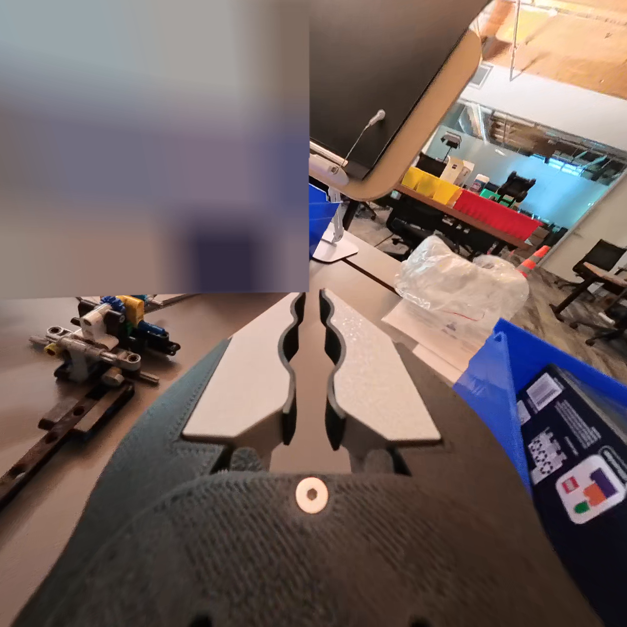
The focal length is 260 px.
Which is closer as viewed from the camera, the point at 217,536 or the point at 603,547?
the point at 217,536

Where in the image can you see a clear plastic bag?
(458, 281)

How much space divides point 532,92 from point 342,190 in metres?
7.063

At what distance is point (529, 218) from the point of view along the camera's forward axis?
1291 millimetres

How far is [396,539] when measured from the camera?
4.4 cm

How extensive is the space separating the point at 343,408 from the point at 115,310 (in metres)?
0.164

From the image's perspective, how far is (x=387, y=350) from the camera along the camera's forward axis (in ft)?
0.298

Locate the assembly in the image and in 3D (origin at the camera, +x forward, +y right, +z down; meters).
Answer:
[98,336], at (0.159, -0.130, 0.014)

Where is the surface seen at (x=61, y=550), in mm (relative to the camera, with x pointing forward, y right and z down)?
(117, -112, 105)

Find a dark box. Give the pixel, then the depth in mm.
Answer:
(576,458), 152 mm

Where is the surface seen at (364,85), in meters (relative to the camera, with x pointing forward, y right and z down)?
(0.367, 0.071, -0.318)

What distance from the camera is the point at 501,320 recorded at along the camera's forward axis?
0.778ft

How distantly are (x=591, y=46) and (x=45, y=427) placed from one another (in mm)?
6997

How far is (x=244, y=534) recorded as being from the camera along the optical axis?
4.5 cm

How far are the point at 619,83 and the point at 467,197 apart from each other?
5.549m

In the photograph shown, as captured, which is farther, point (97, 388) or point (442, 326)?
point (442, 326)

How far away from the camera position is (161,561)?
0.042m

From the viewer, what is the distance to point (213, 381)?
0.257ft

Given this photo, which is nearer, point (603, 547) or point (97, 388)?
point (603, 547)

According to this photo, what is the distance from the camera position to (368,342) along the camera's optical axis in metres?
0.094
